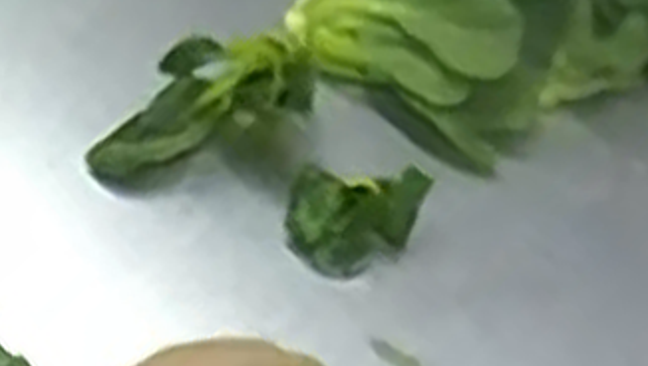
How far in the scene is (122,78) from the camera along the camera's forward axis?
77.9cm

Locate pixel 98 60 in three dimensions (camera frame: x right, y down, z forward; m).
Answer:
(-0.111, -0.061, 0.782)

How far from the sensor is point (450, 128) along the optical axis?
0.744m

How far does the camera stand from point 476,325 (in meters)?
0.691

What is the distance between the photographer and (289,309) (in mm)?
689

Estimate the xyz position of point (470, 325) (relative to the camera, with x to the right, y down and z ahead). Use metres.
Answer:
(0.062, 0.061, 0.691)

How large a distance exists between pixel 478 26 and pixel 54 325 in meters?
0.238

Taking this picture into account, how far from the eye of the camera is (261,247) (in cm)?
71.2

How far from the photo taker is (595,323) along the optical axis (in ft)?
2.269

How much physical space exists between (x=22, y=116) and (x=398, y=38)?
0.182m

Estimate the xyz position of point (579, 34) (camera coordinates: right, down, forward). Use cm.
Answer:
(11.6, -6.8, 75.0)

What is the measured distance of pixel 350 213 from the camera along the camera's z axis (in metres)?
0.697

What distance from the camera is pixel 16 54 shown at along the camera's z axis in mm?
779

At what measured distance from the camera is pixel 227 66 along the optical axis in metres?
0.742
